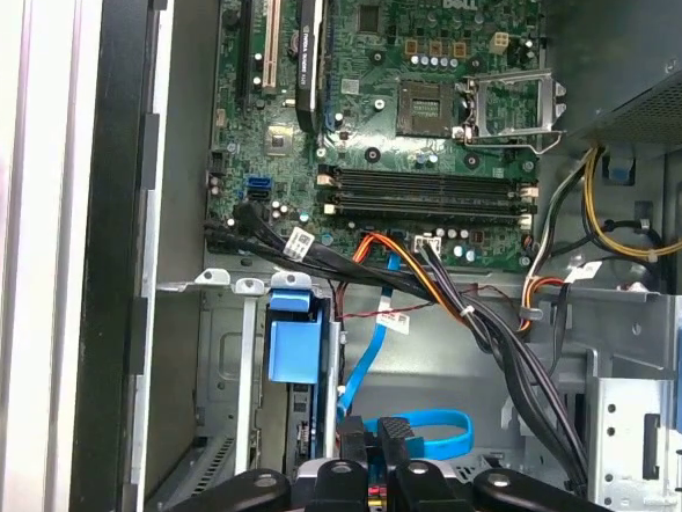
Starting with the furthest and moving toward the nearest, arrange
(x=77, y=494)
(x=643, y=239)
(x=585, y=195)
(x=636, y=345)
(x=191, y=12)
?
(x=643, y=239) > (x=585, y=195) > (x=191, y=12) > (x=636, y=345) > (x=77, y=494)

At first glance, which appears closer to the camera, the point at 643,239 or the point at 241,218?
the point at 241,218

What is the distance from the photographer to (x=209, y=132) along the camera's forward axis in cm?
33.4

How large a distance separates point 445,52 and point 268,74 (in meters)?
0.135

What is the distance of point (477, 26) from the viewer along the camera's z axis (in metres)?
0.349

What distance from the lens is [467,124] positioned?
0.343 m

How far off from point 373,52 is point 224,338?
0.803ft

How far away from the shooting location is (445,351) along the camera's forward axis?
359mm

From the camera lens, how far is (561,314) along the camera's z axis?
27.6 cm

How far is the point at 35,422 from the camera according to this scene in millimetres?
351

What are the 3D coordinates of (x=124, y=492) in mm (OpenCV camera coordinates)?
(-88, 96, 184)

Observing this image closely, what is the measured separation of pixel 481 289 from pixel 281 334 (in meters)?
0.200

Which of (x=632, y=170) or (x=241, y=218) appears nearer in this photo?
(x=241, y=218)

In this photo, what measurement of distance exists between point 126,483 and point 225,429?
0.168 metres

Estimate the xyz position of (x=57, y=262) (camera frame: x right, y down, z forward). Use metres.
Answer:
(-0.222, 0.005, 0.356)

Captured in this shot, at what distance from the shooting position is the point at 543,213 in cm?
35.1

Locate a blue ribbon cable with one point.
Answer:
(447, 448)

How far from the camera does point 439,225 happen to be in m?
0.338
